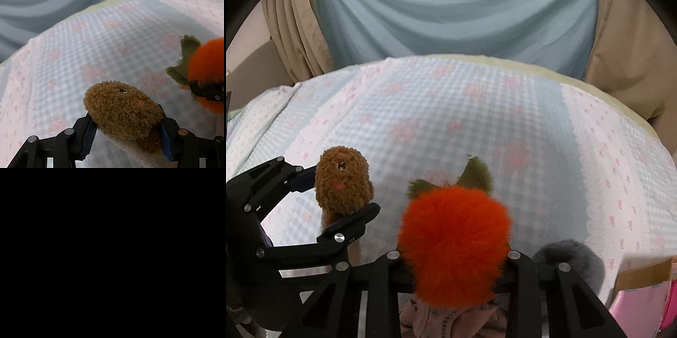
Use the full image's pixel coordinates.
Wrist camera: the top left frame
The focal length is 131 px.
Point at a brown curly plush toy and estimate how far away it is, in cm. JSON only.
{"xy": [122, 111], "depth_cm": 9.6}
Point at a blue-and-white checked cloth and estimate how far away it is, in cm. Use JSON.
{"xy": [75, 54], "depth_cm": 26.2}
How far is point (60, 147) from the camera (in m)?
0.063
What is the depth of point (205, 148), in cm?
6.5
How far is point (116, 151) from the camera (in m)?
0.135
